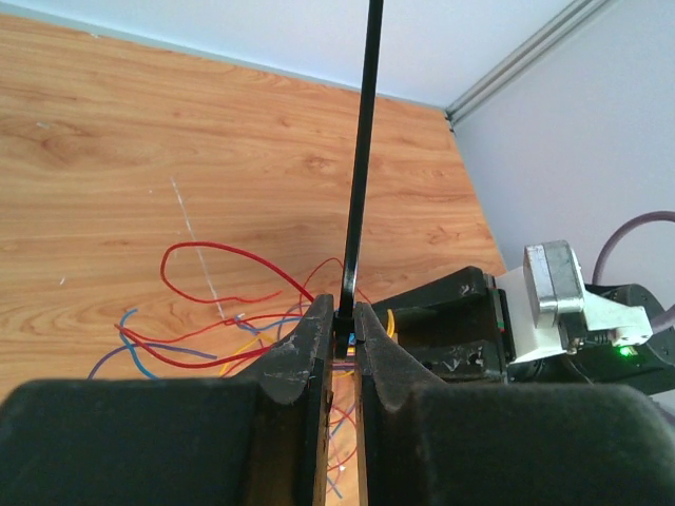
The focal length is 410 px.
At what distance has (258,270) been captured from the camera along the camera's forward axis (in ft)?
1.56

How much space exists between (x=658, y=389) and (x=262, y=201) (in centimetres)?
42.4

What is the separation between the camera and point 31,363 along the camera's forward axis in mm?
327

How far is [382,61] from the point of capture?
0.70 m

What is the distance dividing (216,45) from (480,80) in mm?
528

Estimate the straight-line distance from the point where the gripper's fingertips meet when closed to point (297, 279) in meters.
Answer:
0.35

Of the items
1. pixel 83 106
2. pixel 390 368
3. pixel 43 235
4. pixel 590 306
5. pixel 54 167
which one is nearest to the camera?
pixel 390 368

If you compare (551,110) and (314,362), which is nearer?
(314,362)

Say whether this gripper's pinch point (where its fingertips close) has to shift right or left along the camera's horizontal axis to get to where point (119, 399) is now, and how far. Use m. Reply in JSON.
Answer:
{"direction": "left", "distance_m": 0.017}

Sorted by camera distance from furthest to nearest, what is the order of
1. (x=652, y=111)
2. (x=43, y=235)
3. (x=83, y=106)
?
(x=652, y=111) → (x=83, y=106) → (x=43, y=235)

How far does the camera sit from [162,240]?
42.4 cm

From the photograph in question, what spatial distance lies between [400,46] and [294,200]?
1.128 feet

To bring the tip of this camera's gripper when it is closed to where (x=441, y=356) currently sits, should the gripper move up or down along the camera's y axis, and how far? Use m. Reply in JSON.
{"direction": "down", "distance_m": 0.043}

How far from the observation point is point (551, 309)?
22.0 centimetres

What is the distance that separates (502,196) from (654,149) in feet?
0.87

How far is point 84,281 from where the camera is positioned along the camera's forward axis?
1.214ft

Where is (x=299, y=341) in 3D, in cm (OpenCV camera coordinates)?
(-1.1, 2.1, 10.1)

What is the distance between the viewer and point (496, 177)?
84.6 centimetres

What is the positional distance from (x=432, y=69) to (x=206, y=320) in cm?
61.5

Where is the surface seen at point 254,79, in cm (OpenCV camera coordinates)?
(-12.7, -25.2, 58.2)

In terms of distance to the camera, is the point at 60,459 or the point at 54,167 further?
the point at 54,167

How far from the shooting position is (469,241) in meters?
0.73

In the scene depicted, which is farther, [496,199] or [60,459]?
[496,199]

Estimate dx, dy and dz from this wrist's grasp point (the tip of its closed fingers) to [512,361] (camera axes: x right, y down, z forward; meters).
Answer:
(0.105, 0.046, 0.105)

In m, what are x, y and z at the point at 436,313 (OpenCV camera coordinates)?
(0.064, 0.040, 0.287)

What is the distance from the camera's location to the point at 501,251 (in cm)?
84.4

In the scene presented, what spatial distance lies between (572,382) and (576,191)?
0.54 metres
